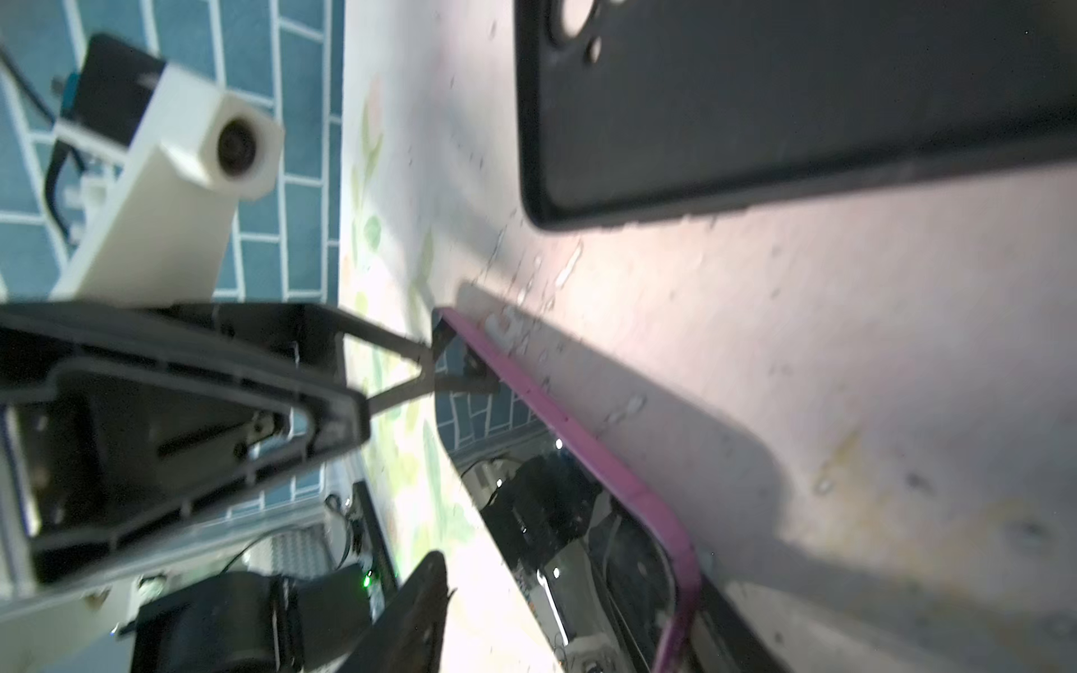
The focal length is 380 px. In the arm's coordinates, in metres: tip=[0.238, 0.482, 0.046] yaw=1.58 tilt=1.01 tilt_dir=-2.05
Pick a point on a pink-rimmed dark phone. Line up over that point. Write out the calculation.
Pink-rimmed dark phone: at (592, 540)
Going straight down, the gripper lands at: (597, 543)
Offset right in the image ≈ -0.002 m
Offset up in the image ≈ 0.000 m
Image right, in the arm's axes = (cos(yaw), sin(yaw)) = (cos(1.58), sin(1.58)) = (-0.009, 1.000)
Image up, in the arm's axes = (-sin(yaw), cos(yaw)) = (-1.000, -0.009)
Move = offset right × image right + offset up × image up = -0.002 × (-0.009, 1.000) + 0.000 × (-1.000, -0.009) = (0.000, -0.002) m
New position = tip + move = (0.238, 0.482) + (0.000, -0.002) = (0.238, 0.480) m
Distance to move = √(0.000² + (-0.002)²) = 0.002 m
Already lined up (within 0.02 m)? 0.002 < 0.02, so yes
